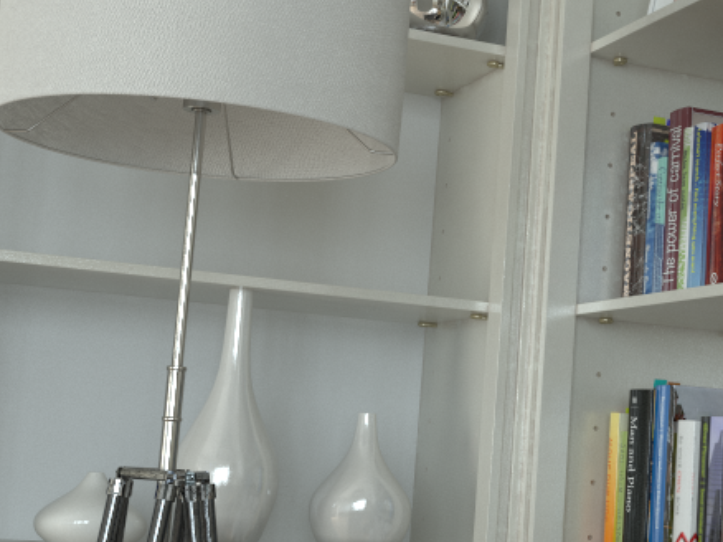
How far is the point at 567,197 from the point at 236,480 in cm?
64

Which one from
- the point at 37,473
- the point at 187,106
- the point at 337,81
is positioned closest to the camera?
the point at 337,81

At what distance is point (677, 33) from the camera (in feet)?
6.88

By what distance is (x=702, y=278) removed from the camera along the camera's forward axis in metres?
2.02

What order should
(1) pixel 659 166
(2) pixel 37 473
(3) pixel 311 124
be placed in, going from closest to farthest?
1. (3) pixel 311 124
2. (1) pixel 659 166
3. (2) pixel 37 473

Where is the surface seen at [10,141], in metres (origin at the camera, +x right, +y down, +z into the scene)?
(-0.55, -0.21, 2.38)

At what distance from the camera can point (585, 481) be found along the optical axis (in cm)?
219

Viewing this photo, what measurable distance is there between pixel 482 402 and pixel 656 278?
33 centimetres

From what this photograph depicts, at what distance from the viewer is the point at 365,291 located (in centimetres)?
219

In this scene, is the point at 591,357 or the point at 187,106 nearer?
the point at 187,106

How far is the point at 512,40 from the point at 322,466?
78 cm

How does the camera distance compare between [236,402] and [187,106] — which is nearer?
[187,106]

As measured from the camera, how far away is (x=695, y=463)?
1950mm

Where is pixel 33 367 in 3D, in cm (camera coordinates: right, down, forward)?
(-51, 15, 236)

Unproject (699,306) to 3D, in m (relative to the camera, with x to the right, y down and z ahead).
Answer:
(0.46, 0.05, 1.95)

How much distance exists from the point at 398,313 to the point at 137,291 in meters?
0.41

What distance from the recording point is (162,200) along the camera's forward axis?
8.03ft

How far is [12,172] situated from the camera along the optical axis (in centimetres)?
237

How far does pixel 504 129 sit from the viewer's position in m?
2.27

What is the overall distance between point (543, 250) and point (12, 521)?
3.01 feet

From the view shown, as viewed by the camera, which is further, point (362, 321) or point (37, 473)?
point (362, 321)

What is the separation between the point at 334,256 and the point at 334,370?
7.7 inches

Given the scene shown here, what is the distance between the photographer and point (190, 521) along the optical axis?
150cm
